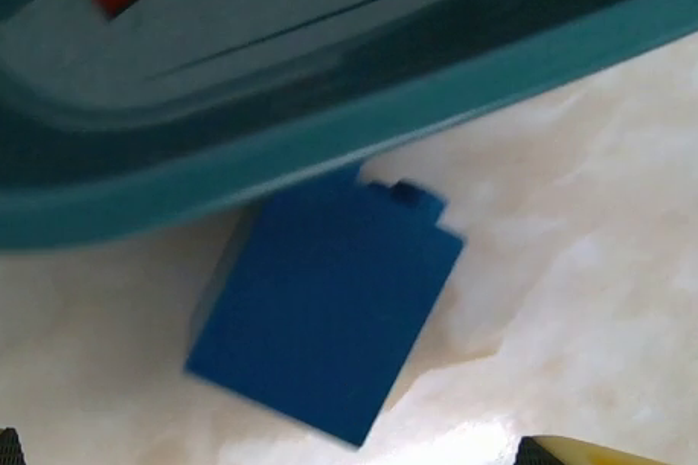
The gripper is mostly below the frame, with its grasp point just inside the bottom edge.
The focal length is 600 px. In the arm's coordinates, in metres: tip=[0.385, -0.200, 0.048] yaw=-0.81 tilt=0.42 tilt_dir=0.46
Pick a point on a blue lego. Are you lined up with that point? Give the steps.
Blue lego: pixel (320, 301)
Spot straight below the gripper: (248, 399)
Offset right in the image ~ 0.008 m
Offset up in the image ~ 0.026 m
Image right, in the arm's axes = (cos(yaw), sin(yaw)) = (cos(-0.81), sin(-0.81)) = (0.689, -0.724)
Image up, in the arm's axes = (-sin(yaw), cos(yaw)) = (0.724, 0.689)
Move = offset right * image right + offset up * image up = 0.008 * (0.689, -0.724) + 0.026 * (0.724, 0.689) = (0.024, 0.012) m
Target = tip + move = (0.385, -0.200) + (0.024, 0.012) = (0.409, -0.188) m
Distance to move = sqrt(0.024**2 + 0.012**2) = 0.027 m
Lined up (within 0.02 m)? 0.027 >= 0.02, so no
